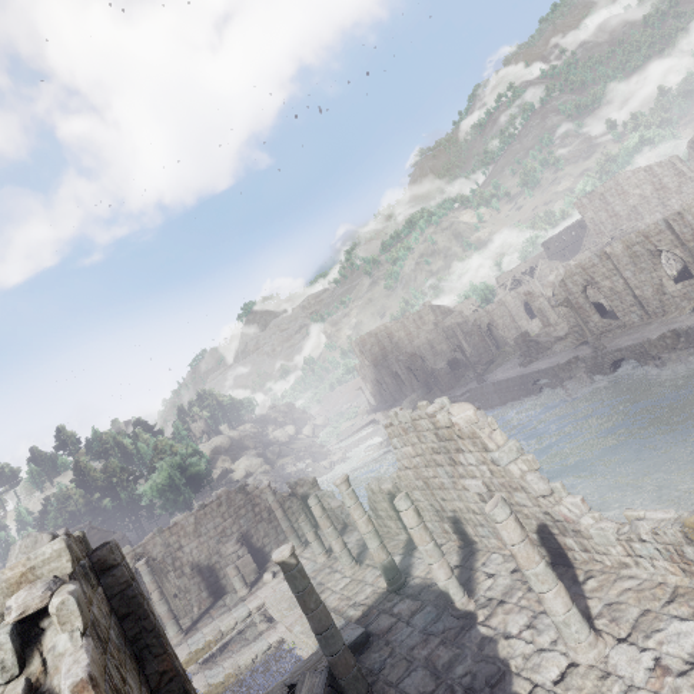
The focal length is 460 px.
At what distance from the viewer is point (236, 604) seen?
22.1 meters

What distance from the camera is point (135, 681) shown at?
5459mm

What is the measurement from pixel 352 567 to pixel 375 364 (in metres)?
62.8

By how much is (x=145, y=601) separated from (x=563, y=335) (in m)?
45.0

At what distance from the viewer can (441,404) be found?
14.6 metres

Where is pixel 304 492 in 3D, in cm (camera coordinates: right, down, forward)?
(-274, 882, 2792)

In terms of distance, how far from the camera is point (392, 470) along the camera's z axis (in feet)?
150

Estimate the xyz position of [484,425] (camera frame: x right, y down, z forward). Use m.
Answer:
(3.68, 2.15, 13.08)

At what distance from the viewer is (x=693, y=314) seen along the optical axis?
1330 inches

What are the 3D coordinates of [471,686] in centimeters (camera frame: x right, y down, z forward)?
(257, 719, 1031)

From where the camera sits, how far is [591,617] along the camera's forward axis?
34.5 feet

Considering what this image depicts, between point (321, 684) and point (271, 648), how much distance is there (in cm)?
719

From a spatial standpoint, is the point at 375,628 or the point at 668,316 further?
the point at 668,316

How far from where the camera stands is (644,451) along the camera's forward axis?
23872mm

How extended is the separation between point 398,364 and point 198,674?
5620 cm

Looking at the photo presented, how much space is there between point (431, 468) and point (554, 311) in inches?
1660

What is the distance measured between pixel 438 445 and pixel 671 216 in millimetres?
29729

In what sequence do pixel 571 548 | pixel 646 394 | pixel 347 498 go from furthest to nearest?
pixel 646 394 > pixel 347 498 > pixel 571 548

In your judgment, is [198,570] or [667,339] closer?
[198,570]

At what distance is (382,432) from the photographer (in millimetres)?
70787

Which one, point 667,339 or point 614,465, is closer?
point 614,465

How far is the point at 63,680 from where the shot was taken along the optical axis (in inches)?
132

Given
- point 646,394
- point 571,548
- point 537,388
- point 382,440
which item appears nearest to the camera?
point 571,548
